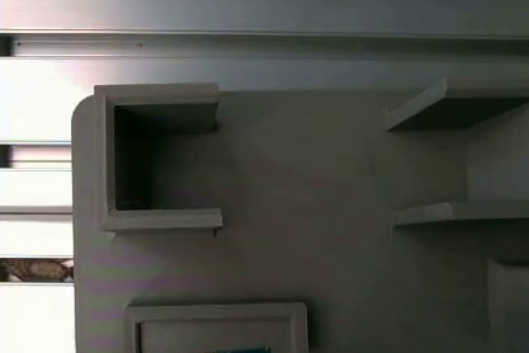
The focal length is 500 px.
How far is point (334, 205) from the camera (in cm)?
17.0
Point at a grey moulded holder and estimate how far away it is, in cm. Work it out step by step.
Position in the image: (510, 125)
Endpoints: (474, 80), (481, 218)
Apparent size = √((481 − 474)² + (218 − 80)²) = 138 px
Physical size ≈ 3.7 cm
Distance = focal length × physical size / apparent size = 500 × 3.7 / 138 = 13.4 cm
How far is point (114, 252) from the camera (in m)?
0.168
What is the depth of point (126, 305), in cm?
16.8
